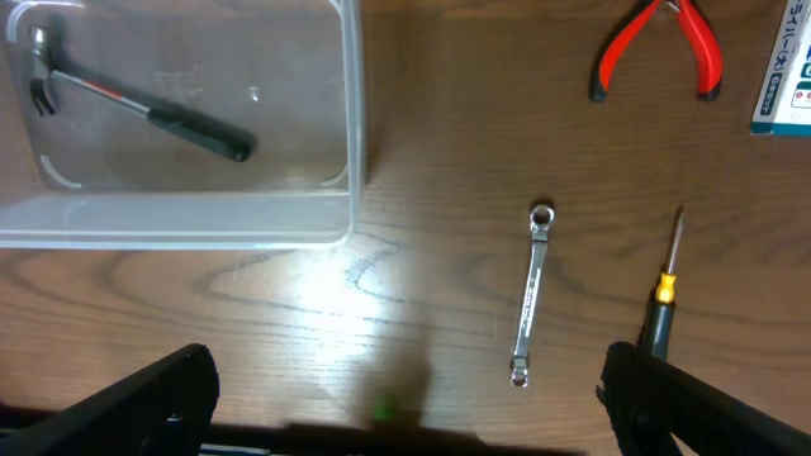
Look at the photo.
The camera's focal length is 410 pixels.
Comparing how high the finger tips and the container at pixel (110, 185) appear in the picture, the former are lower.
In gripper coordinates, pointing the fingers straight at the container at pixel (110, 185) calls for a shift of 25.5 centimetres to the left and 4.4 centimetres down.
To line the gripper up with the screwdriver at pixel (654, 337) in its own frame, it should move 20.5 centimetres to the right and 15.0 centimetres down.
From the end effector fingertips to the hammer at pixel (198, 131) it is 30.7 centimetres.
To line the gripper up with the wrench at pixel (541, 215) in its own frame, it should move 11.0 centimetres to the right and 5.7 centimetres down.
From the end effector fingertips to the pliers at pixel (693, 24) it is 31.4 centimetres.
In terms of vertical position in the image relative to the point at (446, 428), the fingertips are further up.
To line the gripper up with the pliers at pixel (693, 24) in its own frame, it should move 19.4 centimetres to the right and 8.1 centimetres up.
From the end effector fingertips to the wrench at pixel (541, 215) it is 26.2 centimetres.
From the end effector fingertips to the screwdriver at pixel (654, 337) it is 32.1 centimetres.
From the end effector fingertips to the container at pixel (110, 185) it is 36.9 centimetres.
